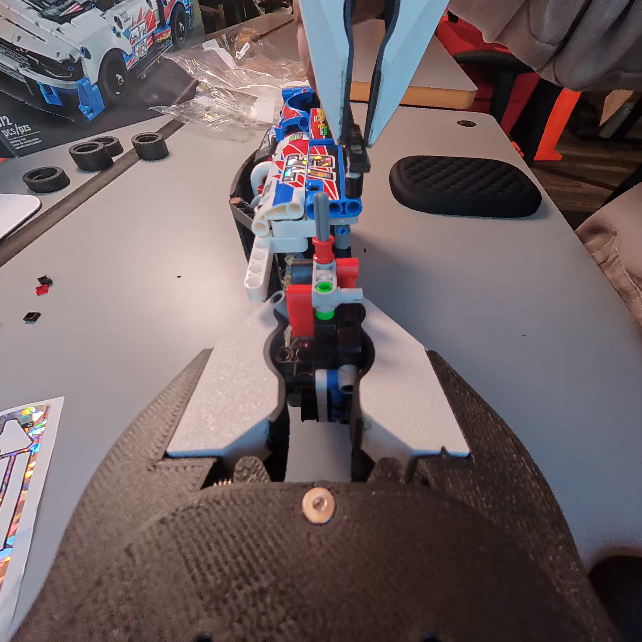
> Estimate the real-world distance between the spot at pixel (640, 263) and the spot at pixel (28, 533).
18.6 in
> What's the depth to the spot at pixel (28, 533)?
5.4 in
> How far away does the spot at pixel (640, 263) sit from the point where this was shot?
9.4 in
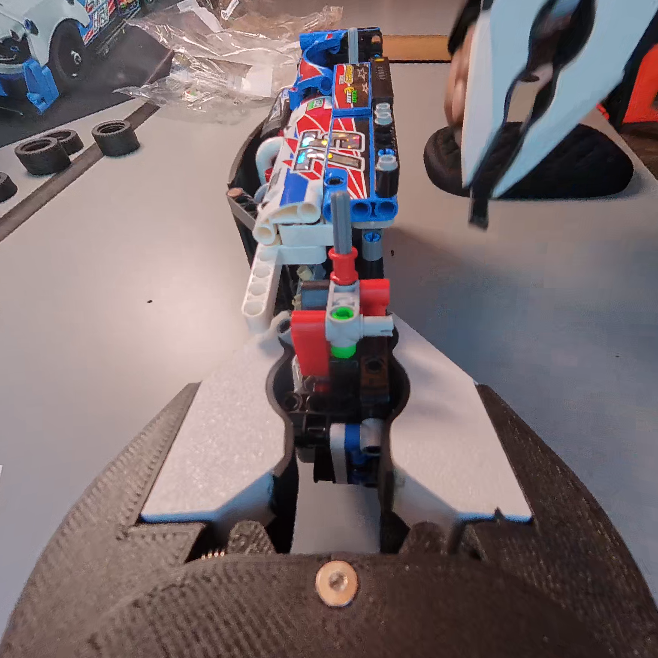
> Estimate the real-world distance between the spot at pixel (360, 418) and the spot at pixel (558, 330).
7.4 in
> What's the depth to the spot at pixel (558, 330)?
8.5 in
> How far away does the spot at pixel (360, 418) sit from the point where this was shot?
3.7 in
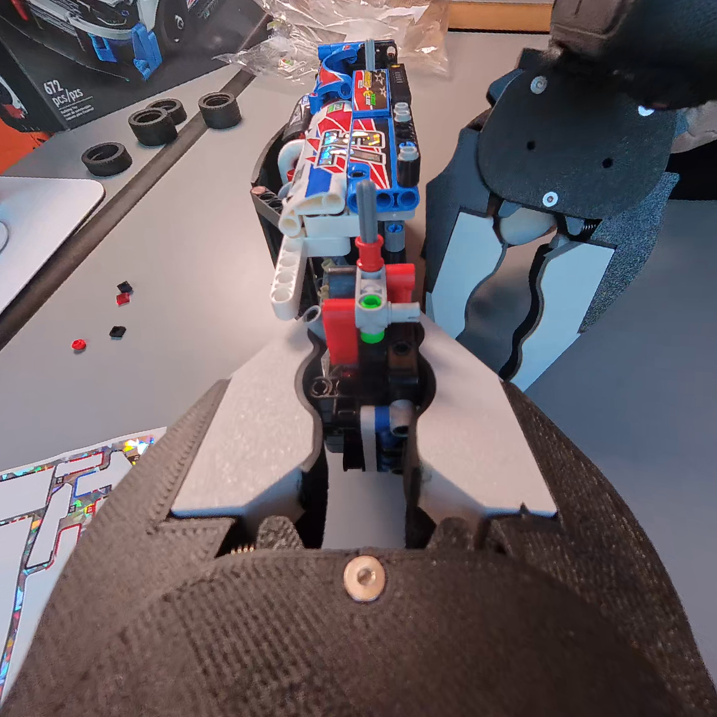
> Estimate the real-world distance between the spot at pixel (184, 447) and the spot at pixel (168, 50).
23.2 in
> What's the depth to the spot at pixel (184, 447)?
3.0 in
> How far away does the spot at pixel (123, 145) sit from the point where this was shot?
14.2 in
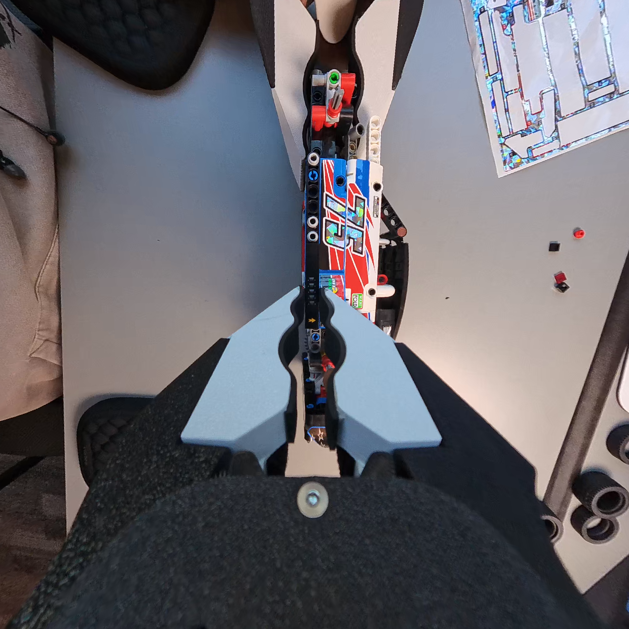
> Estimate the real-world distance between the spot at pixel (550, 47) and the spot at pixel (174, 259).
15.9 in
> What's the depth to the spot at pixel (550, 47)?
9.2 in
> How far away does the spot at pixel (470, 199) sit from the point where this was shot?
10.2 in
